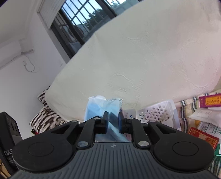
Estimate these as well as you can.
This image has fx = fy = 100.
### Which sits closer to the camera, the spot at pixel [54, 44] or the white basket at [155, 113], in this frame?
the white basket at [155, 113]

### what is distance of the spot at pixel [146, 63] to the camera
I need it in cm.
37.3 centimeters

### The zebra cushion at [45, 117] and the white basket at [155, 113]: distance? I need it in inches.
55.0 inches

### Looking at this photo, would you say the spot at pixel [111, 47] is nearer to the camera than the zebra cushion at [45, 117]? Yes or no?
yes

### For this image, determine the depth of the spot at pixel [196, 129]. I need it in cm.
22.5 centimeters

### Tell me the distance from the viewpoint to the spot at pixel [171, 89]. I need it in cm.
37.3 centimeters

